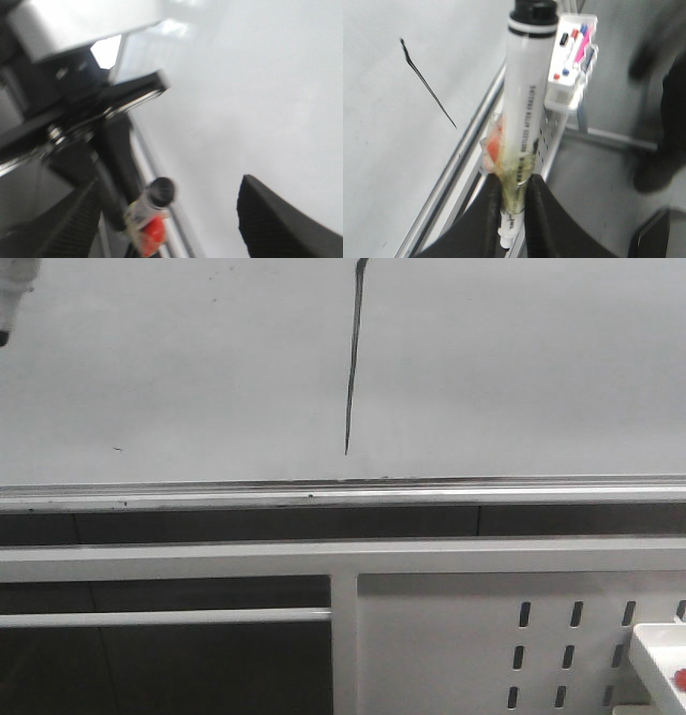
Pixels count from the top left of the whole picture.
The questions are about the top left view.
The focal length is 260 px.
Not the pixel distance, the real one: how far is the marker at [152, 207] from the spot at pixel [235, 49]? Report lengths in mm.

259 millimeters

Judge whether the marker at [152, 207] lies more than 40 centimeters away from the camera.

No

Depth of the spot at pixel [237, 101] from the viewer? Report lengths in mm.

339 millimeters

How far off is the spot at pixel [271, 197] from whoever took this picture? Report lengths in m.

0.092 meters

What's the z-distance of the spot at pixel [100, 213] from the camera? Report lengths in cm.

10.0 centimeters

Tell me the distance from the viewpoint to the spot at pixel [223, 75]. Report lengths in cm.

36.4 centimeters

